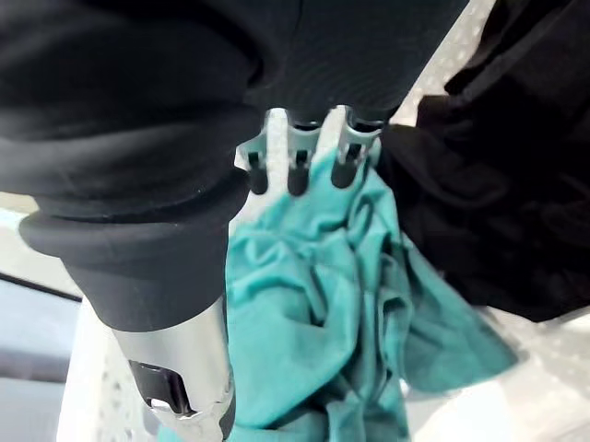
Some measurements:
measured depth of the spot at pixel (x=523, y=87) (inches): 7
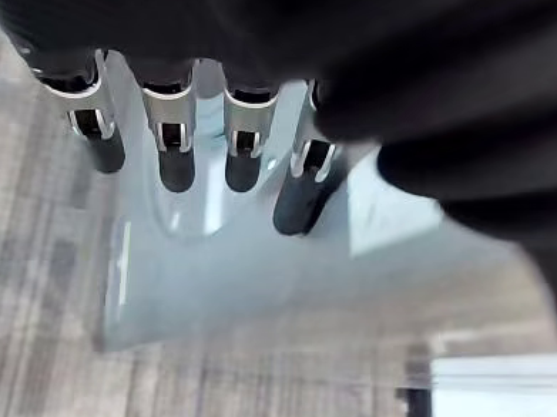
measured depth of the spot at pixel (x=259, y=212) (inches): 7
